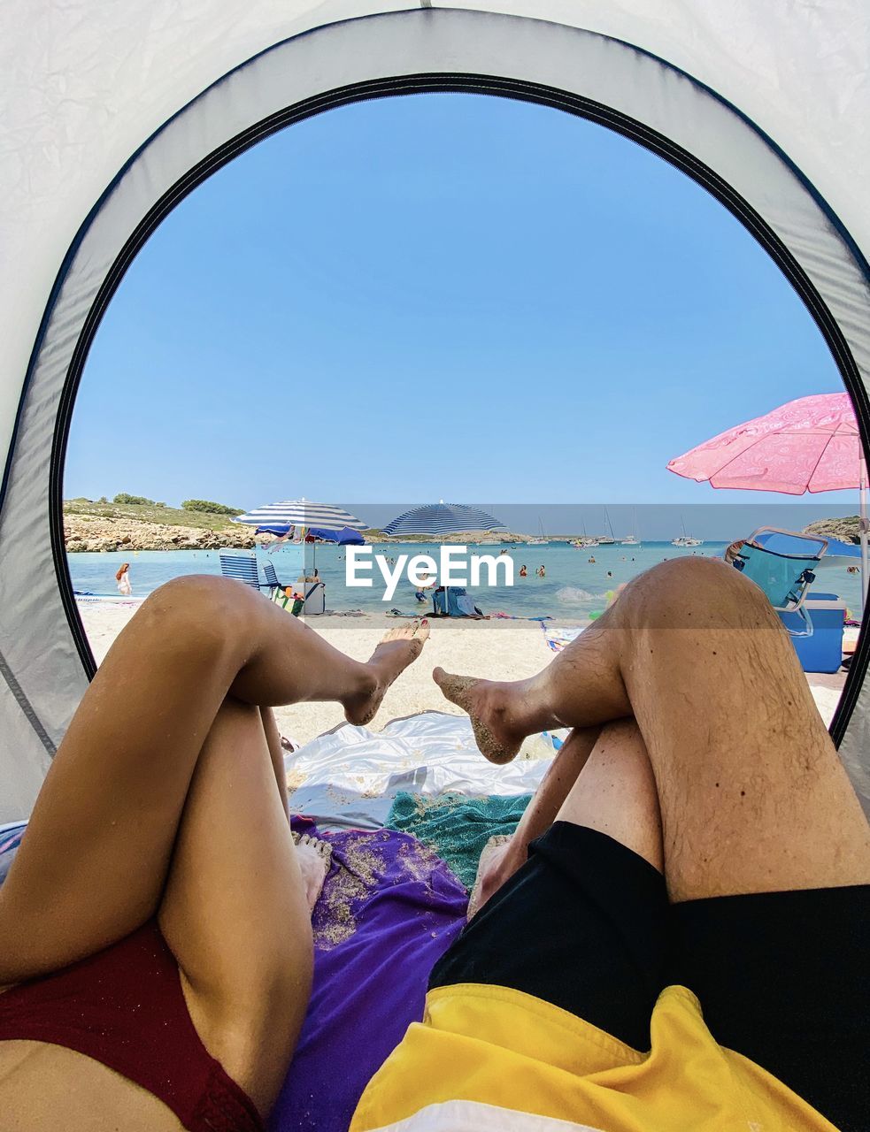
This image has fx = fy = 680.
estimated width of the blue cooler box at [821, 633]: 0.40 metres
